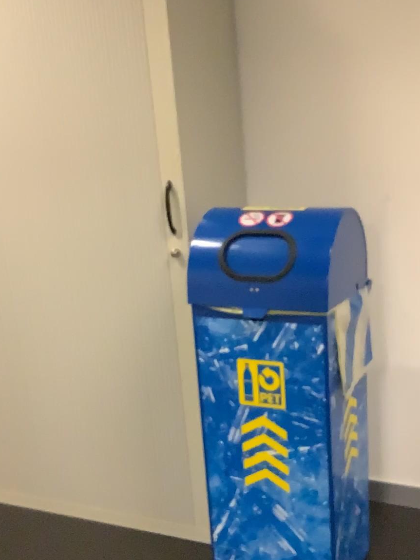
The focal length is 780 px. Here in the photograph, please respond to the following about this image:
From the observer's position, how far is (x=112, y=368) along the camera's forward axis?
2469 millimetres

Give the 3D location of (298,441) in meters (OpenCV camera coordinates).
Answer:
(0.23, 0.41, 1.97)

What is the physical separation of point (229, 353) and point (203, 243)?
29 cm

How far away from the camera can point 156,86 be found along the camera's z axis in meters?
2.15

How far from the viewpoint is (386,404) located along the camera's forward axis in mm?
2554

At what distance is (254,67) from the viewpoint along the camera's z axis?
96.4 inches

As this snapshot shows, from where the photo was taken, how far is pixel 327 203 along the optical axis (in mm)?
2449

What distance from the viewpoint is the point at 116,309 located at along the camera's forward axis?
2397 millimetres

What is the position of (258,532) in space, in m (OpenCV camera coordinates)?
(0.13, 0.69, 2.11)

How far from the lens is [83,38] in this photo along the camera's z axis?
2.20 metres

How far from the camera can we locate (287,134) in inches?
96.8

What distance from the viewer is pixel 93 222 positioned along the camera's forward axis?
92.6 inches

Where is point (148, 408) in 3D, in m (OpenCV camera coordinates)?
(-0.19, 0.40, 2.45)
